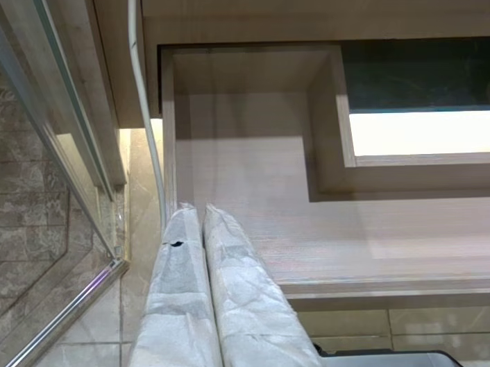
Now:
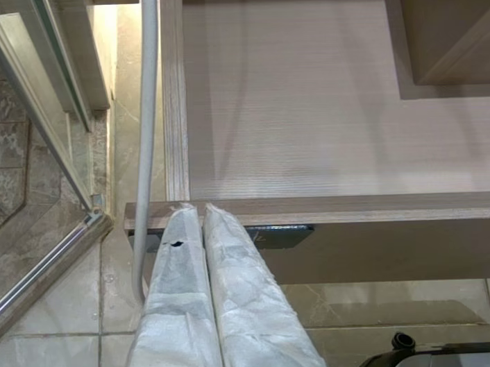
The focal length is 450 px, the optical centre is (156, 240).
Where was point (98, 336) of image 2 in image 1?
[119, 344]
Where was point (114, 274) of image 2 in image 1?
[130, 301]
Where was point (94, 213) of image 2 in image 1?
[116, 260]
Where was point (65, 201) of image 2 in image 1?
[96, 251]
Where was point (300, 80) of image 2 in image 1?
[251, 188]
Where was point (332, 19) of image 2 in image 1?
[272, 148]
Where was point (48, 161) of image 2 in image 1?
[82, 220]
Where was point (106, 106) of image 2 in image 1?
[124, 182]
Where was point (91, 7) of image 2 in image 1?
[119, 132]
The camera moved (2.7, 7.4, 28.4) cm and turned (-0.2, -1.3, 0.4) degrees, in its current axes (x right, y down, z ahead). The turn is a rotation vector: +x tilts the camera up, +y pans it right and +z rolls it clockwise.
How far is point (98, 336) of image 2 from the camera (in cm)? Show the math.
Same point in image 1: (119, 344)
Lens distortion: small
With the camera's turn undone = (119, 344) rotated by (0.2, 1.3, -0.4) degrees = (130, 342)
Shift in x = 130 - 98 = 32 px
Pixels from centre = 130 - 156 = -26 px
Depth = (focal length · move right - pixels from centre · move ahead) / shift = (450 · 2.7 - (-26) · 28.4) / 32 = (1215 - (-738.4)) / 32 = 1953.4 / 32 = 61.0 cm
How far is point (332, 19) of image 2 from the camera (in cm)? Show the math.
Same point in image 1: (272, 148)
Lens distortion: small
With the camera's turn undone = (272, 148) rotated by (0.2, 1.3, -0.4) degrees = (282, 145)
Shift in y = 145 - 19 = 126 px
Pixels from centre = 145 - 240 = -95 px
Depth = (focal length · move down - pixels from centre · move ahead) / shift = (450 · 7.4 - (-95) · 28.4) / 126 = (3330 - (-2698)) / 126 = 6028 / 126 = 47.8 cm
